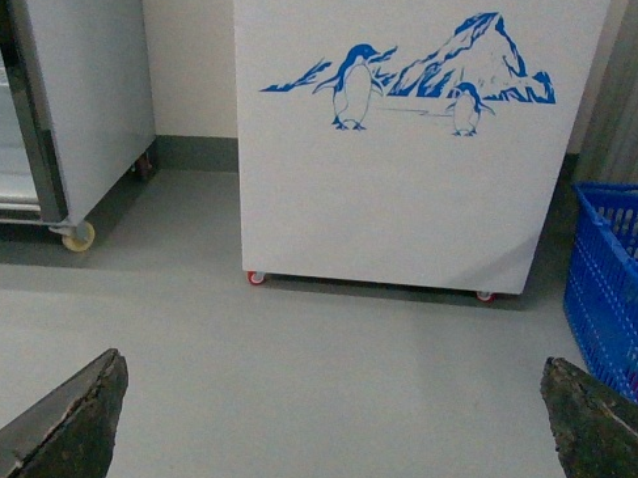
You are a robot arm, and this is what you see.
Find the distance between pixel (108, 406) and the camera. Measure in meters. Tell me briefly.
Estimated at 0.09 m.
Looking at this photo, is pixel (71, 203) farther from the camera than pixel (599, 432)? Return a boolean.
True
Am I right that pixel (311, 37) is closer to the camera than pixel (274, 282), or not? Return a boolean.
True
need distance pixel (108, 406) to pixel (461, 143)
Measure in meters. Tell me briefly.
roughly 0.80 m
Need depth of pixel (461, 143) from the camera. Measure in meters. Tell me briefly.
It's about 0.82 m away.
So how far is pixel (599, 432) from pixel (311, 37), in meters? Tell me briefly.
roughly 0.76 m
